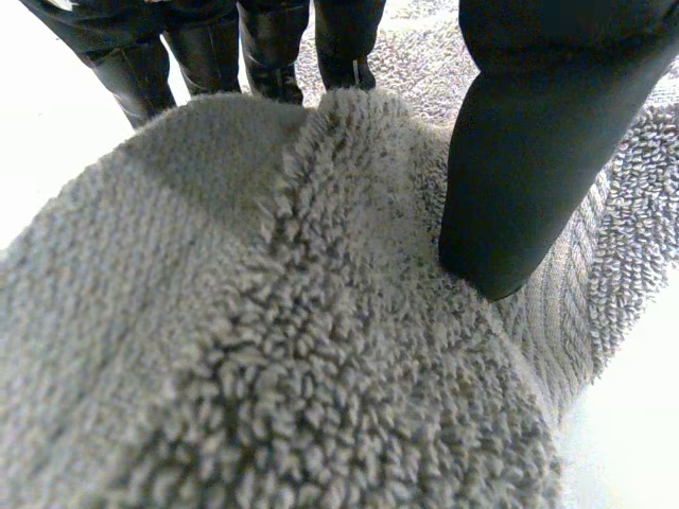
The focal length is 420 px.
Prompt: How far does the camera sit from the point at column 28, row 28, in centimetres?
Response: 44.9 cm.

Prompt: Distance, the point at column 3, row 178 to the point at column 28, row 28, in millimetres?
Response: 168 mm.

